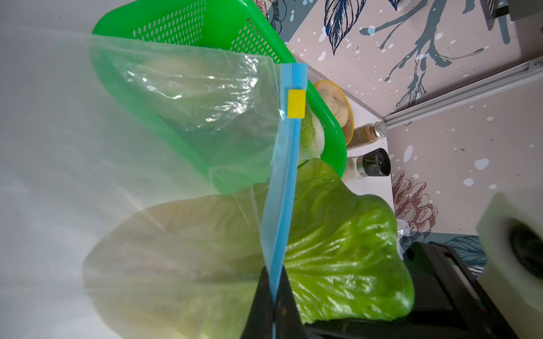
If I'm looking through this camera, how far away is the green slotted basket at column 182, row 26?
280 mm
Give me the range from the camera to the crinkly light-green chinese cabbage at column 338, row 249.
105 mm
Please report the distance between the lens and pixel column 330, row 52.
559 mm
Guess how far pixel column 327, row 289 is from the lens.
103 mm
Can you tell how far pixel column 437, row 223 is from the camera?
651 mm
does pixel column 446, row 262 sit further than 200 mm away from the lens
no
When you look at this photo, can you tell me which of the two, pixel column 346, row 119 or pixel column 302, row 243, is positioned farther away from the camera that took it?
pixel column 346, row 119
